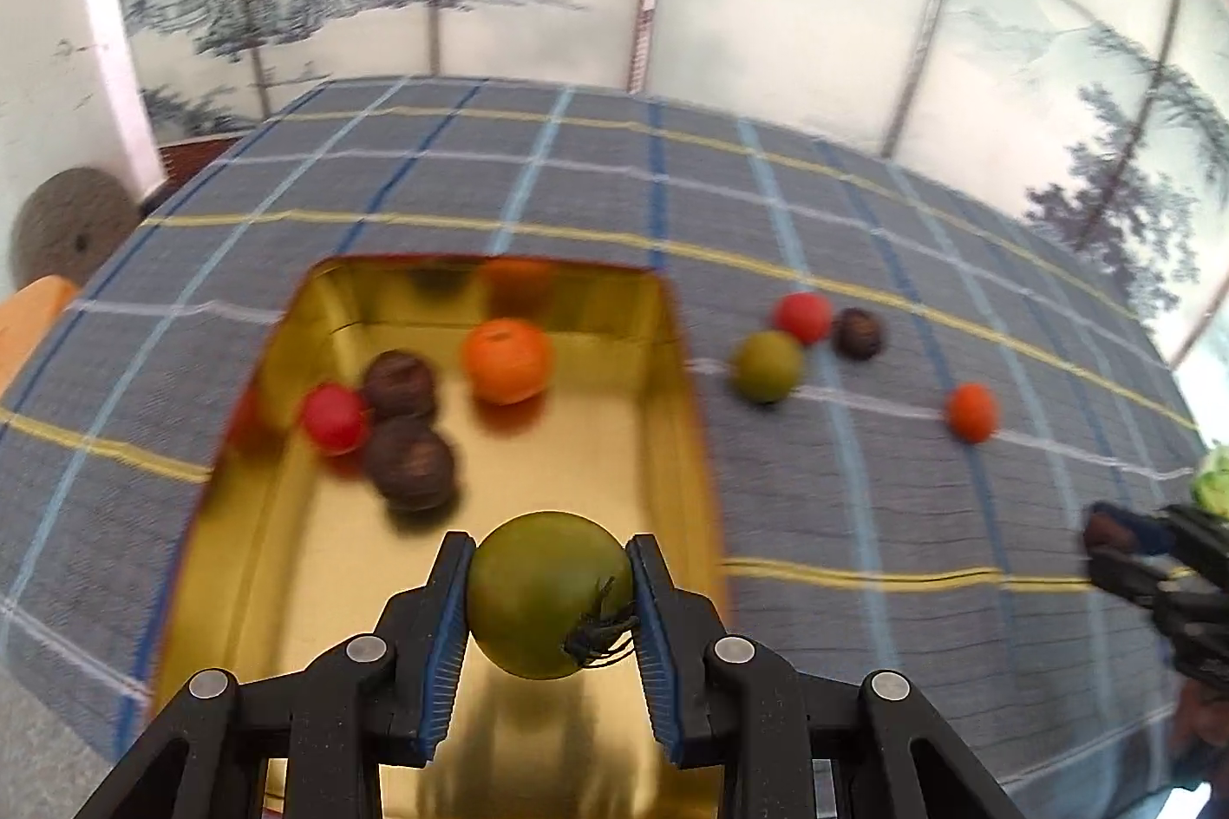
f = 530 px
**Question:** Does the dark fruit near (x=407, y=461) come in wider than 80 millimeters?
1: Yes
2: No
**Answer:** 2

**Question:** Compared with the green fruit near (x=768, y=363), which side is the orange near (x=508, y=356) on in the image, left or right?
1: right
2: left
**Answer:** 2

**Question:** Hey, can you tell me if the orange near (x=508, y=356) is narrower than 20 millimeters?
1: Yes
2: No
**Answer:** 2

